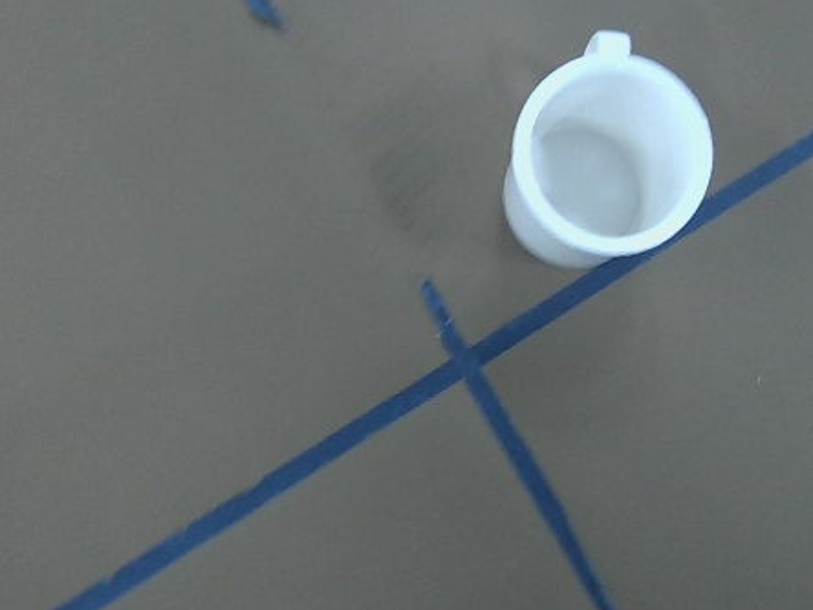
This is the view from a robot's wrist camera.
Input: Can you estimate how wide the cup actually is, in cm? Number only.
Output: 9.5
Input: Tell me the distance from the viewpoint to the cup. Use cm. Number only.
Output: 38.3
